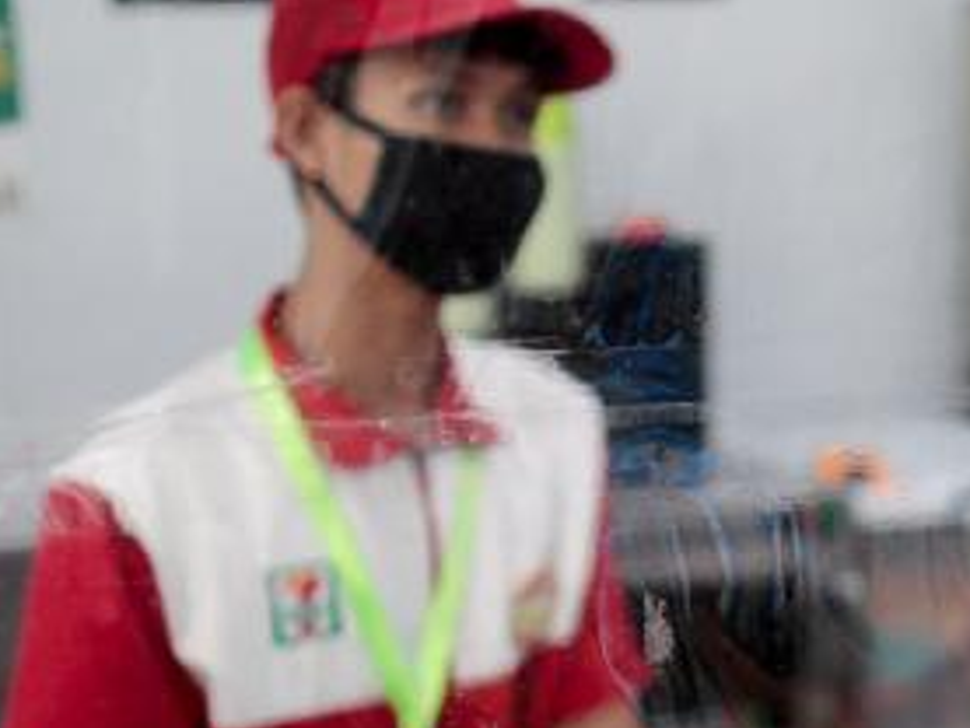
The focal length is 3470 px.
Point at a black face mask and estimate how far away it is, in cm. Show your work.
Pixel: (442, 208)
Opposite edges: (313, 183), (523, 232)
Apparent size = √((523 - 313)² + (232 - 183)²) = 216 px
True size ≈ 14.1 cm
Depth = focal length · true size / apparent size = 3470 · 14.1 / 216 = 226.5 cm
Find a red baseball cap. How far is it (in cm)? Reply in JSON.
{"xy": [414, 8], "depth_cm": 228.7}
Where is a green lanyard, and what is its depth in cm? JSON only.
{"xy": [355, 575], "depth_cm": 226.8}
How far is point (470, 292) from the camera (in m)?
2.265
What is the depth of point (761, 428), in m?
2.366
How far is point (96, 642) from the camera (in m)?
2.233
